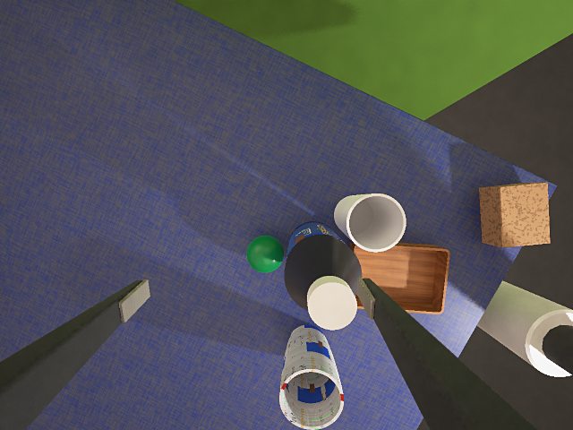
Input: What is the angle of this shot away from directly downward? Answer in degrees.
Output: 5 deg.
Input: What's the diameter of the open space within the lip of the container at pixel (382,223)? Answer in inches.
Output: 2.0 inches.
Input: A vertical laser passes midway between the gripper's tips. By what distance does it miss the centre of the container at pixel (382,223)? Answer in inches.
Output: 3.9 inches.
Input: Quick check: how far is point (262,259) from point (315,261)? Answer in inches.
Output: 5.0 inches.
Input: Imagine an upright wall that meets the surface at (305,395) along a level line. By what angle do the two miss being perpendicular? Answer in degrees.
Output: 88 deg.
